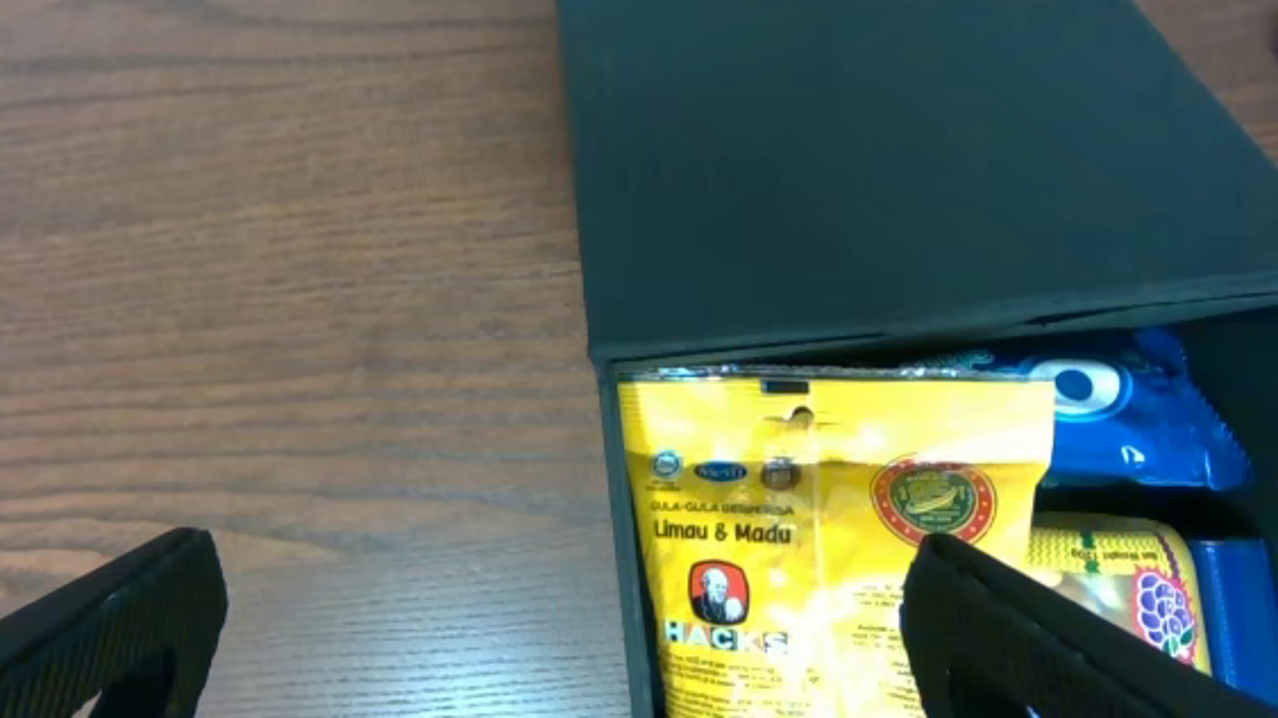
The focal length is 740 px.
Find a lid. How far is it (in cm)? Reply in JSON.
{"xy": [906, 146], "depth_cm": 23.0}
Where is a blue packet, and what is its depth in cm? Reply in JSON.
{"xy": [1145, 435], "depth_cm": 22.8}
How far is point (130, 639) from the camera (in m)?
0.08
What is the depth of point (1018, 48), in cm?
24.8
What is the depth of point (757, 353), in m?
0.21
